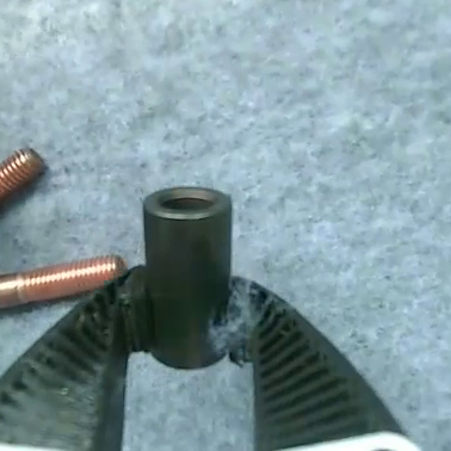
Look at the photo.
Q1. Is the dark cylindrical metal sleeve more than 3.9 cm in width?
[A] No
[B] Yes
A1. A

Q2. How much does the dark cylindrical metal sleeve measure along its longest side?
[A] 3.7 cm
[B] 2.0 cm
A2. A

